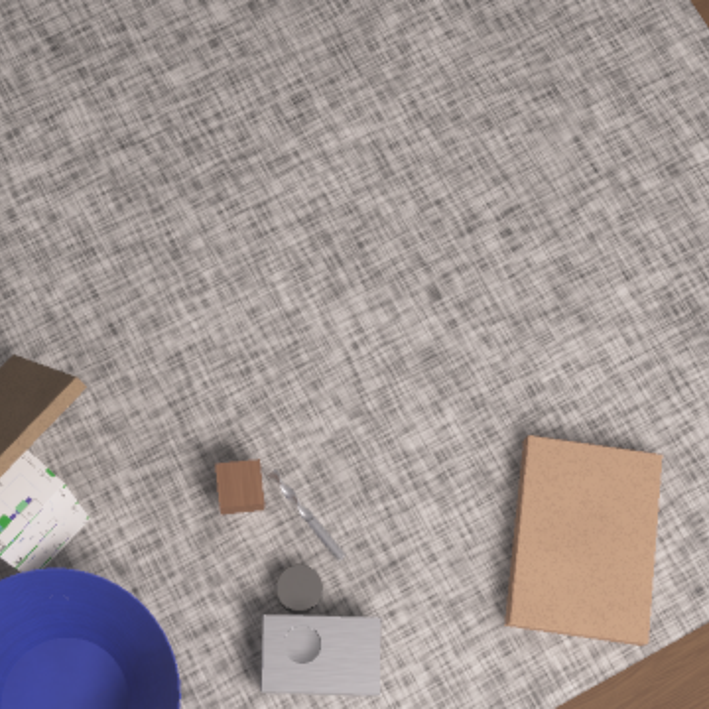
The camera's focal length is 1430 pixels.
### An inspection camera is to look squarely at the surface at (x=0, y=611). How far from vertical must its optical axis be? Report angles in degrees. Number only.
63

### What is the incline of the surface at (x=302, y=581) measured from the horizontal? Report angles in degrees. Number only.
0

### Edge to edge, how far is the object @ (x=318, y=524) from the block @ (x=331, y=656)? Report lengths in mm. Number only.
45

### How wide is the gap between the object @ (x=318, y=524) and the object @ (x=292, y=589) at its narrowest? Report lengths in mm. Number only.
20

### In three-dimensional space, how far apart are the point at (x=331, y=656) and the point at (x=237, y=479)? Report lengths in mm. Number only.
154

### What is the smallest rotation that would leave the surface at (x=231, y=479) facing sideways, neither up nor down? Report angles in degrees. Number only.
90

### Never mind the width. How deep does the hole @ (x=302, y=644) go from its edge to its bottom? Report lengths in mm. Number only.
9

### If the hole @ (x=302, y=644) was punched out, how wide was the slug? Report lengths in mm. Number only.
29

